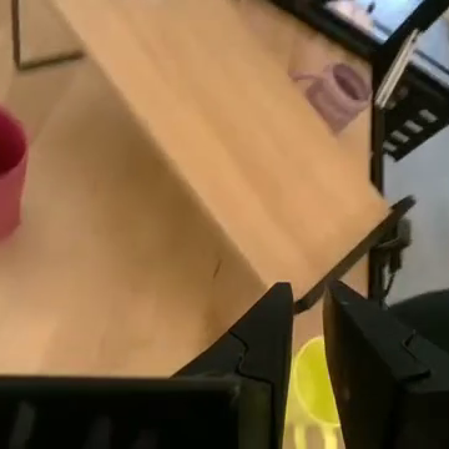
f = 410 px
[INFO] the lime-yellow mug fingertip range (meters): 0.338
